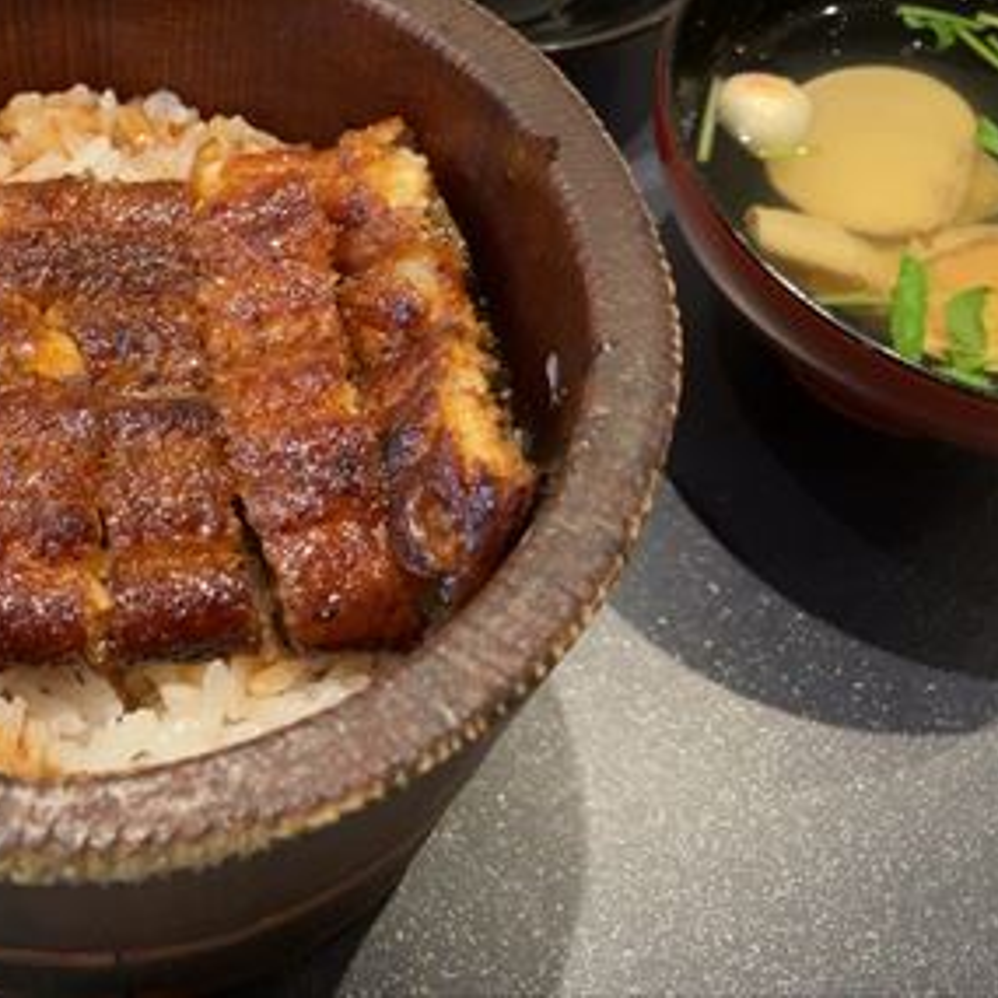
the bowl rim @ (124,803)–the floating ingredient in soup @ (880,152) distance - 232 millimeters.
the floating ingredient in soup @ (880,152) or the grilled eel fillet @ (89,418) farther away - The floating ingredient in soup.
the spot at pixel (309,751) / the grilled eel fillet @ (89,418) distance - 71 millimeters.
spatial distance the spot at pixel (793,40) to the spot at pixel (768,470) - 89 millimeters.
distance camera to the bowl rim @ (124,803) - 272 millimeters.
